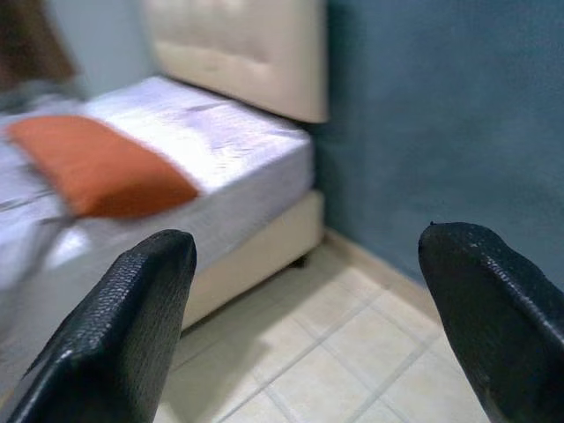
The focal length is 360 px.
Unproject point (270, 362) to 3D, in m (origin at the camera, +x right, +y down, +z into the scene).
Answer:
(-0.036, 0.382, 0.897)

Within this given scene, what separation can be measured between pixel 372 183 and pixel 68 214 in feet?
2.259

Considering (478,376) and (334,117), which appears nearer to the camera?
(478,376)

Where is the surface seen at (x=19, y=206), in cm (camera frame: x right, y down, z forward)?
(-51.0, -0.7, 68.6)

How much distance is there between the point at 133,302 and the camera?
0.064 m

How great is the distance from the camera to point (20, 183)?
79.8 centimetres

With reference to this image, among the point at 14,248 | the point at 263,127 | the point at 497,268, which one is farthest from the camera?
the point at 263,127

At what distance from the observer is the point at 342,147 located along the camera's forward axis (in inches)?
37.51

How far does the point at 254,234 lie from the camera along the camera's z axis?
35.51 inches

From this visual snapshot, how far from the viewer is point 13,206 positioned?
2.253 ft

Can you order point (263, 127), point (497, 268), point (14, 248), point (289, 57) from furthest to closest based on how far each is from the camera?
point (263, 127), point (289, 57), point (14, 248), point (497, 268)

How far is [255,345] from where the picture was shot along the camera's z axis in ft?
3.069

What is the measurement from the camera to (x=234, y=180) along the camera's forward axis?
2.635 feet

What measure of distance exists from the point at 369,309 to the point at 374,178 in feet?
1.191

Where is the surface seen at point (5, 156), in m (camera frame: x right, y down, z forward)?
(-0.734, -0.142, 0.938)

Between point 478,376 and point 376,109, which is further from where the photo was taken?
point 376,109

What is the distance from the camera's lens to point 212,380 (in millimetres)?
875

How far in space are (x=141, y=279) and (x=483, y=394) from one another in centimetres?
7.3

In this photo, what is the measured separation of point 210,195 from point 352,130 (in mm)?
392

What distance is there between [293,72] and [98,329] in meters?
0.840

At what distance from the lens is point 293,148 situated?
34.84 inches

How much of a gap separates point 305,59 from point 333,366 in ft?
2.383

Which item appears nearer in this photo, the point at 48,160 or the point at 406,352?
the point at 48,160
